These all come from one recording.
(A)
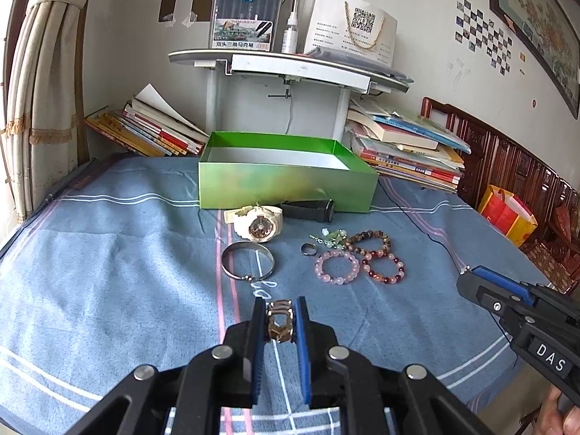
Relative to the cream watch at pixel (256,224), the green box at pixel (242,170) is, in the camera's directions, 0.022 m left, 0.075 m up and 0.031 m forward.
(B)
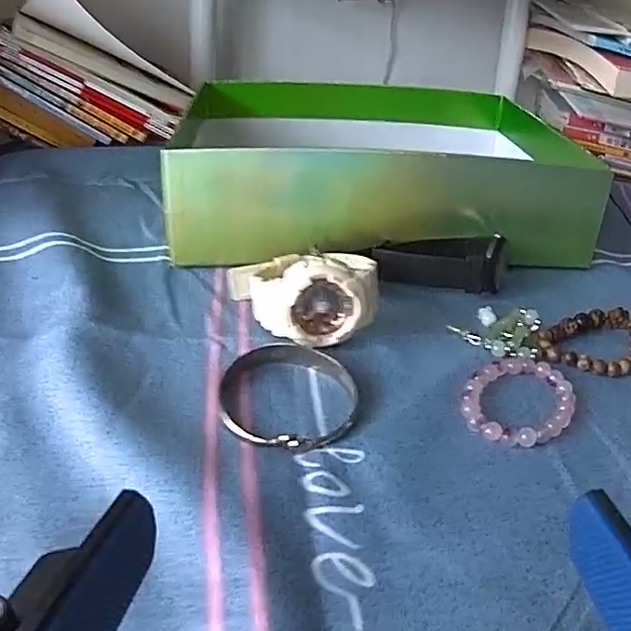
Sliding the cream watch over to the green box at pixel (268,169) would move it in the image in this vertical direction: up.
